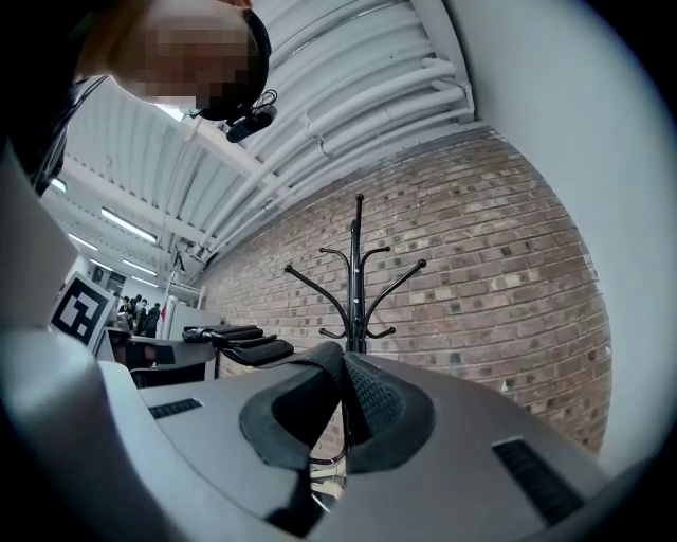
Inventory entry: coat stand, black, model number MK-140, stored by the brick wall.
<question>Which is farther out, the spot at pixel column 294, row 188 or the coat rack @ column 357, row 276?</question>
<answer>the spot at pixel column 294, row 188</answer>
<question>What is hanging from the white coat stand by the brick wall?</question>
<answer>The coat stand is black rather than white, and nothing appears to be hanging on its upper hooks.</answer>
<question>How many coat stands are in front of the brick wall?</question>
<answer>There is one coat stand in front of the brick wall.</answer>
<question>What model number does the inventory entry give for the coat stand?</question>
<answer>The inventory entry gives the model number as MK-140.</answer>
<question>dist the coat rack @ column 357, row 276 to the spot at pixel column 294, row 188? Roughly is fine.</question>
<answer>1.2 m</answer>
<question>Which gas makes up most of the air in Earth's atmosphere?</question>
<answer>Nitrogen</answer>
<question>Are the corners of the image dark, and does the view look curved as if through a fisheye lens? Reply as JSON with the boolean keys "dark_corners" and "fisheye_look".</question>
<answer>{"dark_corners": true, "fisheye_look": true}</answer>
